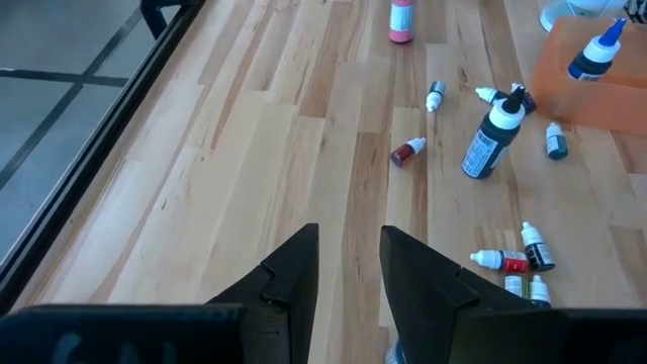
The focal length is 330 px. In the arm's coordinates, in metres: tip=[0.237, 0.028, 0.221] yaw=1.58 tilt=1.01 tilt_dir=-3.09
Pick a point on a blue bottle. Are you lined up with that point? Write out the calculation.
Blue bottle: pixel (596, 55)
Going straight down, the gripper lands at: (355, 362)
Gap right in the image ≈ 0.267 m
Gap up in the image ≈ 0.263 m
Image right, in the arm's axes = (cos(yaw), sin(yaw)) = (cos(1.58), sin(1.58)) = (-0.009, 1.000)
Image up, in the arm's axes = (-sin(yaw), cos(yaw)) = (-1.000, -0.009)
Move = gap right × image right + gap up × image up = 0.267 × (-0.009, 1.000) + 0.263 × (-1.000, -0.009) = (-0.265, 0.265) m
Goal = tip + move = (0.237, 0.028) + (-0.265, 0.265) = (-0.028, 0.293) m
Distance to move = √((-0.265)² + 0.265²) = 0.375 m
Lined up (within 0.02 m)? 0.375 ≥ 0.02, so no
